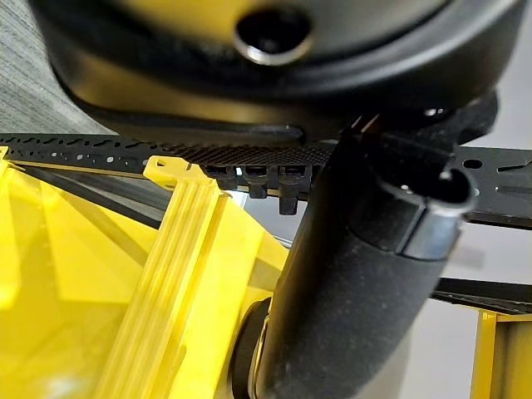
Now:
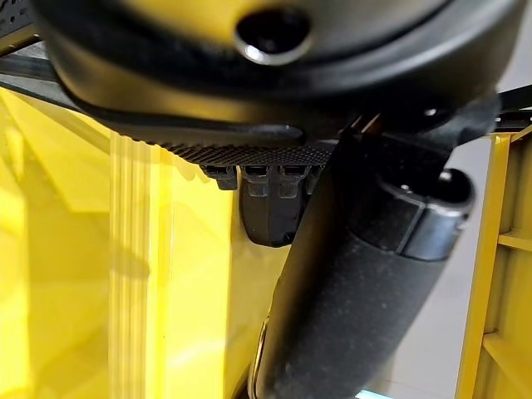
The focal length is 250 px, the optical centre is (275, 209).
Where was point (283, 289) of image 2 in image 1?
on the gripper
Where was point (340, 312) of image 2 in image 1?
on the gripper
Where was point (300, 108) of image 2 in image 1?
on the gripper
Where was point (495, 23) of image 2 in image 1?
on the gripper
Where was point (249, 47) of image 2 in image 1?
moved
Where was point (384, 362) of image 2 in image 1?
on the gripper
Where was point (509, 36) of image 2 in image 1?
on the gripper
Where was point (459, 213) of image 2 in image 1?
on the gripper
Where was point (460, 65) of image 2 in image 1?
on the gripper
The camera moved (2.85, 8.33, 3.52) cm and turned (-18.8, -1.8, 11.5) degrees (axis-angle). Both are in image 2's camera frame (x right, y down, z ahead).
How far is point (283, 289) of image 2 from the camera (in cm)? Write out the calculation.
Same point in image 1: it moves with the camera, so can't triangulate
Depth ≈ 8.3 cm
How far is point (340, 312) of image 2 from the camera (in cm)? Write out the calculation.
Same point in image 1: it moves with the camera, so can't triangulate
Depth ≈ 6.8 cm
